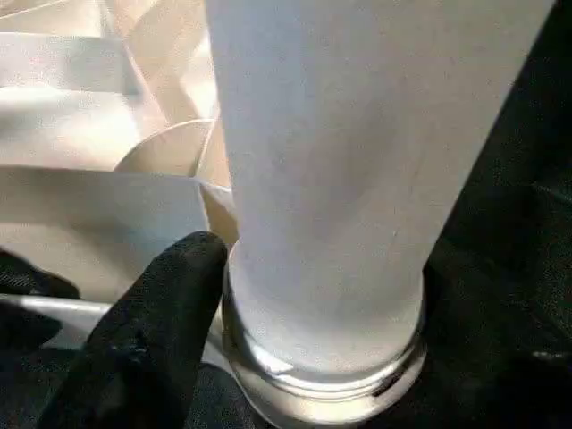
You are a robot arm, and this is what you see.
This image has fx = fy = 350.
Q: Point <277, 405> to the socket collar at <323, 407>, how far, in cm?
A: Approximately 1.2 cm.
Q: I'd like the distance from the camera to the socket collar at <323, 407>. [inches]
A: The socket collar at <323, 407> sits about 3.3 in away.
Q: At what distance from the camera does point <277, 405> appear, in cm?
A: 8.7 cm.
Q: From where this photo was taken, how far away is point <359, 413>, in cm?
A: Roughly 8.5 cm from the viewpoint.
